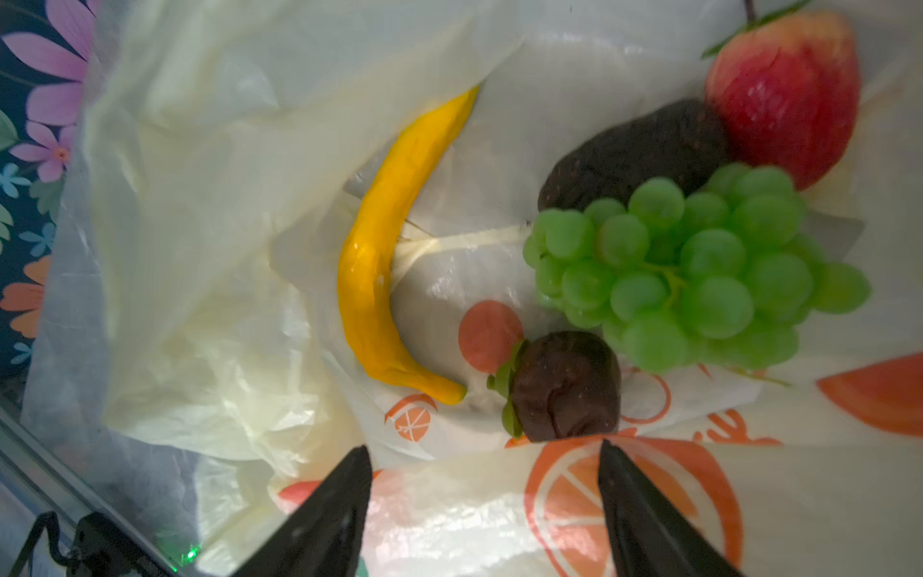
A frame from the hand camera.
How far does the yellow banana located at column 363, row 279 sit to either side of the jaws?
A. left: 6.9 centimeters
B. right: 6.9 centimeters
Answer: A.
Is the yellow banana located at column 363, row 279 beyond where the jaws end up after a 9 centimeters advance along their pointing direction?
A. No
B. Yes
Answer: B.
